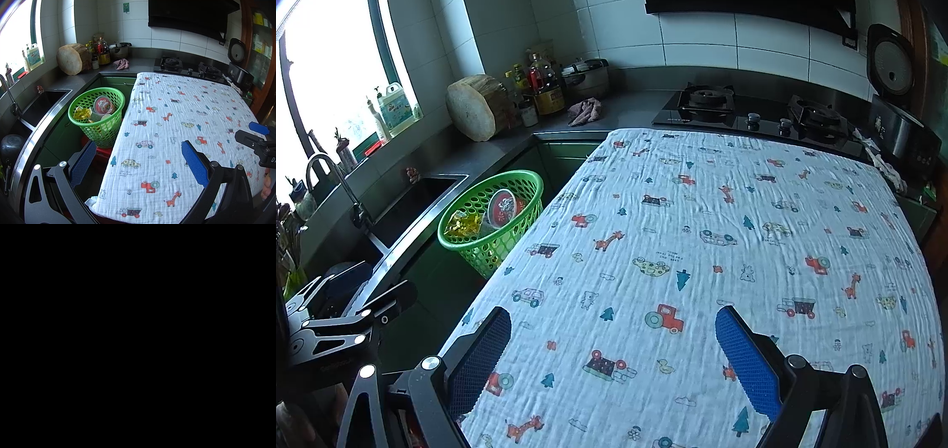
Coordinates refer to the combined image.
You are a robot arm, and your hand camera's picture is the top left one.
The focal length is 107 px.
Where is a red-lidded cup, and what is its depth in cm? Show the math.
Position in the image: (103, 105)
Endpoints: (99, 95), (106, 114)
Span in the image = √((106 - 99)² + (114 - 95)²) = 20 px
True span ≈ 9.4 cm
Distance from the camera = focal length · true span / span in the image = 107 · 9.4 / 20 = 50.3 cm
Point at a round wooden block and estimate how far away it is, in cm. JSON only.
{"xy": [71, 59], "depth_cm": 69.4}
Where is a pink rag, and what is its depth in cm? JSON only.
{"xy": [121, 64], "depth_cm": 84.0}
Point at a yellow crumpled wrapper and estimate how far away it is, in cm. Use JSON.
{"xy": [82, 113], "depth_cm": 41.3}
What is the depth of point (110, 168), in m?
0.248
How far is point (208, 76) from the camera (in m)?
0.779
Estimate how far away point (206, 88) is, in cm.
56.5
